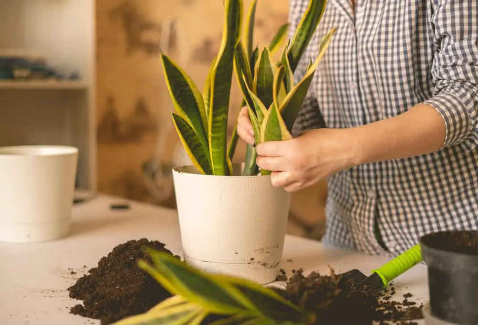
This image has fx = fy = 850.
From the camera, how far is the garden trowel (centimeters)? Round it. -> Roughly 133 centimeters.
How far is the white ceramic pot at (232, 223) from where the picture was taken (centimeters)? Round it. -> Roughly 133 centimeters.
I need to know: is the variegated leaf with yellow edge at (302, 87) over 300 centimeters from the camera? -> No.
